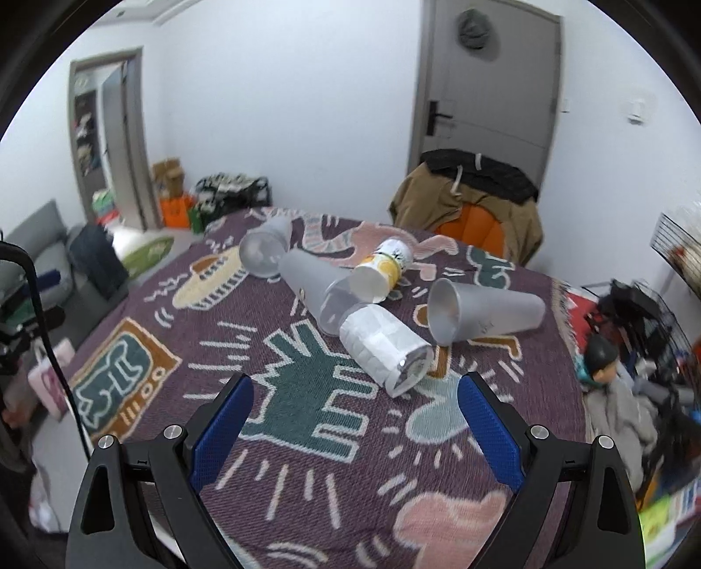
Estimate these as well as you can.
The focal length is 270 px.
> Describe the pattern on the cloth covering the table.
The cloth is purple with cartoon-like figures in green, pink and tan, surrounded by short pale dashes.
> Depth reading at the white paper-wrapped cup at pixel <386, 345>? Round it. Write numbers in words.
twenty-seven centimetres
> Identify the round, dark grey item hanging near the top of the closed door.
It looks like a cap or hat.
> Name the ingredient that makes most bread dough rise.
Yeast
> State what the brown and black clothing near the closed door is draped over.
The clothing is draped over an orange chair.
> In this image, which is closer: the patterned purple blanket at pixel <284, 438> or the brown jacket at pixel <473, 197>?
the patterned purple blanket
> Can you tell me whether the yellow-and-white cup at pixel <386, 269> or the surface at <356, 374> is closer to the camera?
the surface at <356, 374>
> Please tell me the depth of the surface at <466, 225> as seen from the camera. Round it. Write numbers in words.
one hundred centimetres
